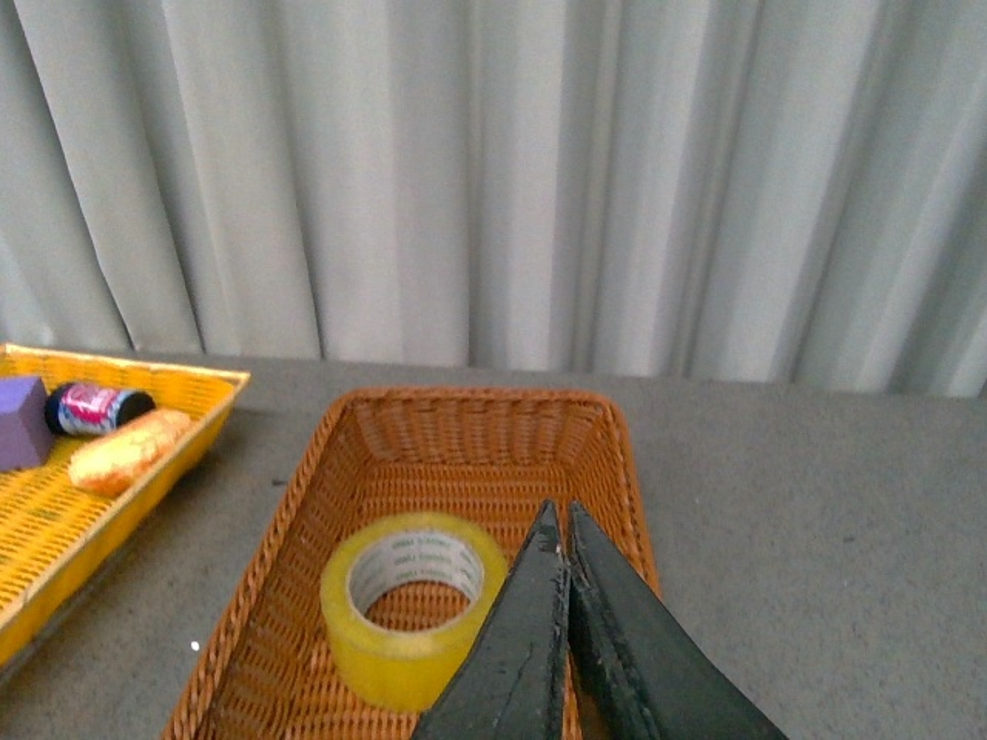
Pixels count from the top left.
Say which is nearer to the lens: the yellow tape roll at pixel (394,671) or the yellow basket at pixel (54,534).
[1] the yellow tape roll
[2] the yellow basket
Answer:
[1] the yellow tape roll
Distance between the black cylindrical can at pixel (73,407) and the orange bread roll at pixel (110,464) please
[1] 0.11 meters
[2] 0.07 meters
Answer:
[1] 0.11 meters
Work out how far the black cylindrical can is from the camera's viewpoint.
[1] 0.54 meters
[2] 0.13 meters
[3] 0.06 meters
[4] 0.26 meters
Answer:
[1] 0.54 meters
